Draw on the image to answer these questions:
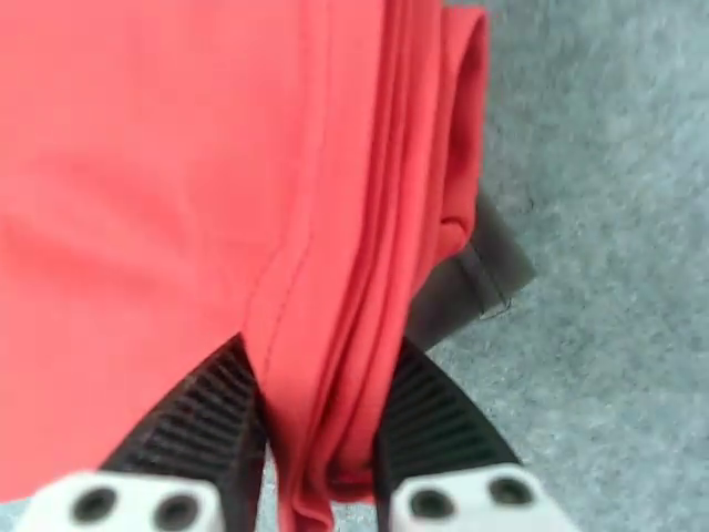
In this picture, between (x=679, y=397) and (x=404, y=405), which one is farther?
(x=679, y=397)

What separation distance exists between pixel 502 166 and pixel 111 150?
11.8 cm

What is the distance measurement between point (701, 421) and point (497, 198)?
0.364 feet

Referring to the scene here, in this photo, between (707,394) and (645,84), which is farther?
(707,394)

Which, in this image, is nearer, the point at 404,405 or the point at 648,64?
the point at 404,405

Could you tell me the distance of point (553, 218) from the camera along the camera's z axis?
0.522 feet

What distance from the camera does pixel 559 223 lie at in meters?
0.16

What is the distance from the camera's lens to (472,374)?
0.582 feet

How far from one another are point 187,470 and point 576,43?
14.5 cm

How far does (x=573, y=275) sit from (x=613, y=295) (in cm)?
1.5

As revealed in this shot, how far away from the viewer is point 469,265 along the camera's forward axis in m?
0.13

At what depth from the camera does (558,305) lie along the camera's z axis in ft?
0.55

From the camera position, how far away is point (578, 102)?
0.15 meters

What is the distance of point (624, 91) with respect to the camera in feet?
0.48

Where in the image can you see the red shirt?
(166, 200)

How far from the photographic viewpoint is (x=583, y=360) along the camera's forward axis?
173mm

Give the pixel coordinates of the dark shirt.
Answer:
[472,277]

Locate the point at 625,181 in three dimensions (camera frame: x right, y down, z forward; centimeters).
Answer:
(8.4, -2.4, 15.4)

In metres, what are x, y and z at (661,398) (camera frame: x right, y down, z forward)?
(0.109, 0.048, 0.176)
